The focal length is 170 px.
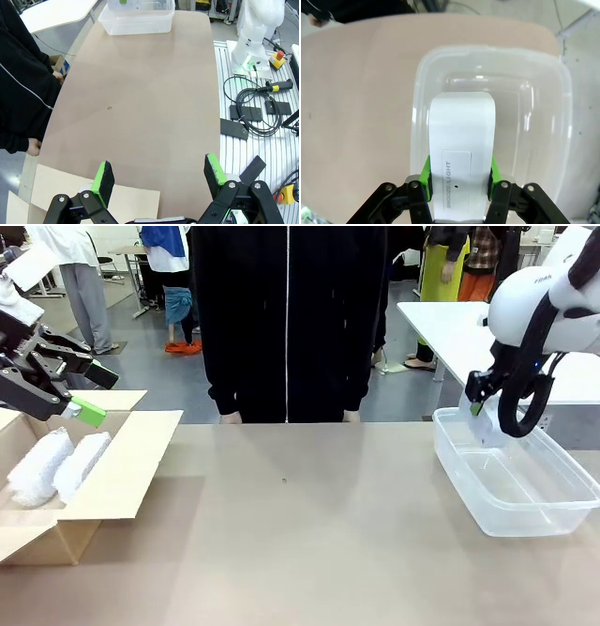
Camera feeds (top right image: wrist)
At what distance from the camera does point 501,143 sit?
303mm

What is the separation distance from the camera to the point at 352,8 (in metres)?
0.343

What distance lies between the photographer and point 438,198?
126 mm

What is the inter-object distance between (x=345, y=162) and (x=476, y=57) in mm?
368

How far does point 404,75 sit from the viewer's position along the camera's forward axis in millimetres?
313

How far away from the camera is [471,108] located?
0.107m

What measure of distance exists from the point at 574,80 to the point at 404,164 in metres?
1.368

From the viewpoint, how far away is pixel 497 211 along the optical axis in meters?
0.077

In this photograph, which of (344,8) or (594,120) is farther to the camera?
(594,120)

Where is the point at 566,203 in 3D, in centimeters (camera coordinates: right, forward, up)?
(107.1, 115.5, -80.9)

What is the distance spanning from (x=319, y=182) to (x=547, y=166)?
23.40 inches

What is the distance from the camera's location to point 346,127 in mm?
336

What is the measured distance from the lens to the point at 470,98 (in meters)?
0.112

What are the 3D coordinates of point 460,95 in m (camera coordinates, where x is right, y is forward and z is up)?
(0.007, 0.120, 0.014)

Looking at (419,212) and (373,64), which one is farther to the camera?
(373,64)

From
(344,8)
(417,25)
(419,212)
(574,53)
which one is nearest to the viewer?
(419,212)

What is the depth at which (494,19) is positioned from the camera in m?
0.288

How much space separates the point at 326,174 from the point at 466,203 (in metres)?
0.431

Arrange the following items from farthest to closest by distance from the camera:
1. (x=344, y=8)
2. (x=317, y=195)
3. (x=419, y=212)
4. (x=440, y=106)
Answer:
(x=317, y=195) > (x=344, y=8) > (x=440, y=106) > (x=419, y=212)

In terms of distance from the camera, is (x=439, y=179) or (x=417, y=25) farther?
(x=417, y=25)

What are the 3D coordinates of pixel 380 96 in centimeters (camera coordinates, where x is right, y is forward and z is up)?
(-14.2, 32.2, 3.8)

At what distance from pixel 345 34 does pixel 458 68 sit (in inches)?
11.51

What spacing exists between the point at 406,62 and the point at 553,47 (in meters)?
0.296
